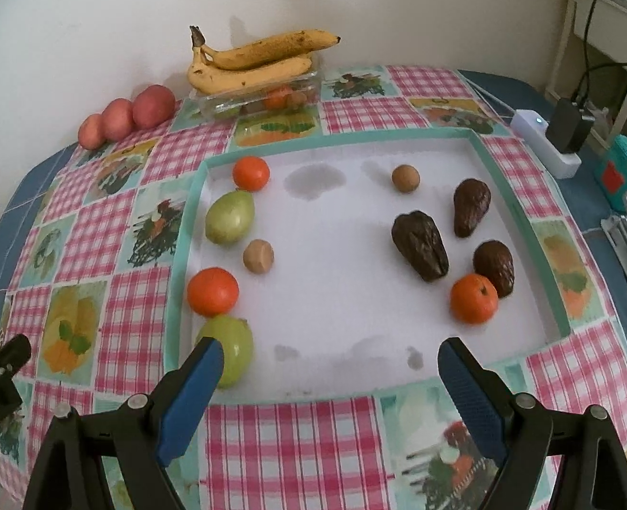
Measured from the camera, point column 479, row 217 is 8.6 inches away.
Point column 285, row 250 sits 9.6 inches from the camera.
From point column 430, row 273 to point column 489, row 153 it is 6.0 inches.
